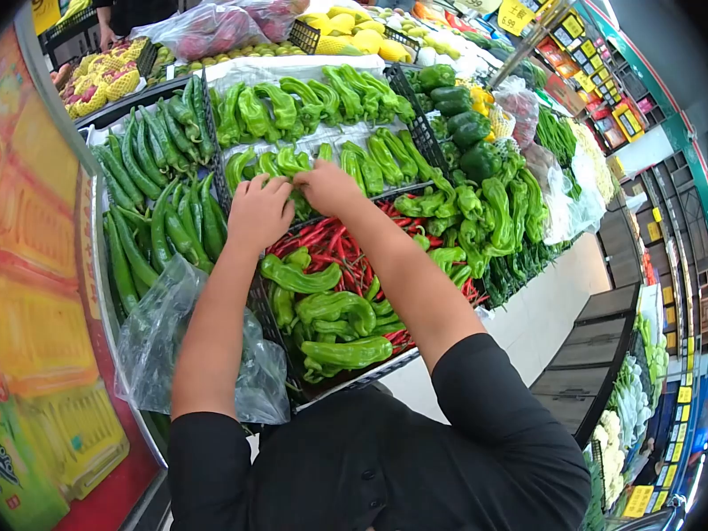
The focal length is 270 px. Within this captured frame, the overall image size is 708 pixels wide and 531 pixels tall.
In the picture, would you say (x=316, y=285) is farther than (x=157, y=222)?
Yes

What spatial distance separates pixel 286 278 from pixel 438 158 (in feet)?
1.612

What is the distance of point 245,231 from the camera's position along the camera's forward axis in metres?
0.386

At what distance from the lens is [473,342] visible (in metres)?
0.268

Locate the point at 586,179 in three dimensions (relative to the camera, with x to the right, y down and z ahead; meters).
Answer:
(1.299, -0.487, 1.042)

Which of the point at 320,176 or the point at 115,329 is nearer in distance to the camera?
the point at 115,329

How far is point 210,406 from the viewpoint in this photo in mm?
233

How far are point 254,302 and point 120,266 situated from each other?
25.2cm

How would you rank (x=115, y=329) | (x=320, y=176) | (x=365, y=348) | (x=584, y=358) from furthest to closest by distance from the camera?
(x=584, y=358)
(x=365, y=348)
(x=320, y=176)
(x=115, y=329)

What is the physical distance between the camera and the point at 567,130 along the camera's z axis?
3.622 ft

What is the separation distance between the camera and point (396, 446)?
221 mm

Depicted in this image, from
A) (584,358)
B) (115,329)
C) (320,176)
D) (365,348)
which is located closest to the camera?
(115,329)

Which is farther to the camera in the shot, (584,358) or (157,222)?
(584,358)

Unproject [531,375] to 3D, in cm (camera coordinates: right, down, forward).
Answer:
(162.4, 97.7, 193.9)

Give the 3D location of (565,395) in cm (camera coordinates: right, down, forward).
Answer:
(161.3, 96.1, 142.2)

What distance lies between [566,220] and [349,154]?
0.712m

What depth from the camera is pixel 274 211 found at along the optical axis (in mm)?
413

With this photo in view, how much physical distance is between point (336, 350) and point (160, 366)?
0.277 m

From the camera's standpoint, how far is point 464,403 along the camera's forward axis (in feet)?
0.751

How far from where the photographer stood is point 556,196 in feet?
2.152

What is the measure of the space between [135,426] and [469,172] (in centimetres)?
84.7

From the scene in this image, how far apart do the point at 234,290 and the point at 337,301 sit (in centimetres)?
18.3

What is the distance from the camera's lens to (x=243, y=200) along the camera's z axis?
40.4 cm
